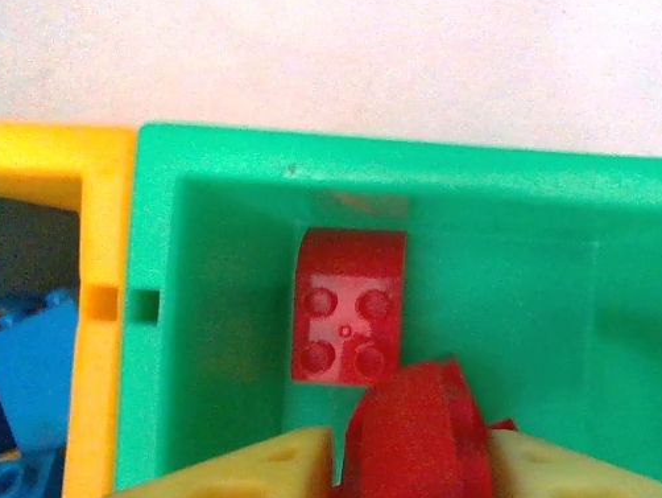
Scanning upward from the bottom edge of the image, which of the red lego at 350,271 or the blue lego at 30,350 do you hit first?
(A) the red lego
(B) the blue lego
B
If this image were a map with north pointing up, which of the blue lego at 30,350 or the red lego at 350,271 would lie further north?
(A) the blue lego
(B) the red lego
B
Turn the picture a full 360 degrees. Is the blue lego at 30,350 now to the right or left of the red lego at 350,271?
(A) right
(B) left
B
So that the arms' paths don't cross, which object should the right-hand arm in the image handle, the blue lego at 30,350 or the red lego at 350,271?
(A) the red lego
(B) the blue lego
A
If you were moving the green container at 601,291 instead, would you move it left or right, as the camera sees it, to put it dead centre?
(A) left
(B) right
A
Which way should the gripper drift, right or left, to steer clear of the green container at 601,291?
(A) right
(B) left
B
